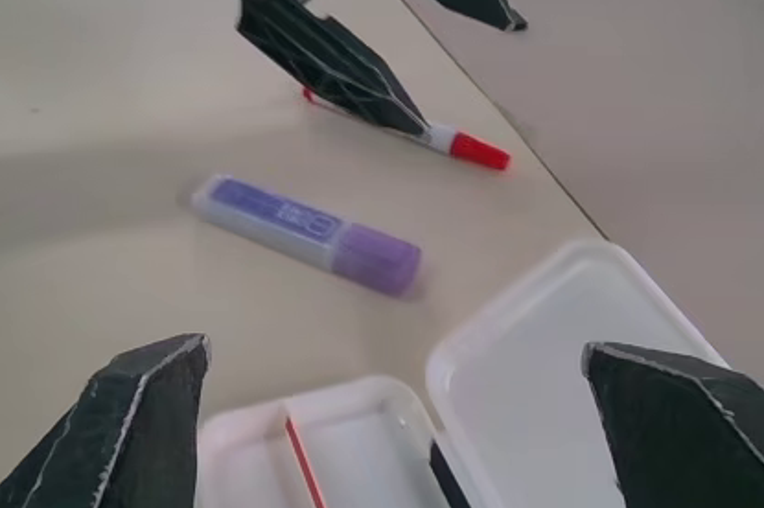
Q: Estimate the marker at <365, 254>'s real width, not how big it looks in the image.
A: 2.5 centimeters
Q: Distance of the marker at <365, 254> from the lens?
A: 32.6 centimeters
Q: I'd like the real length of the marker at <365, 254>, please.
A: 11.2 centimeters
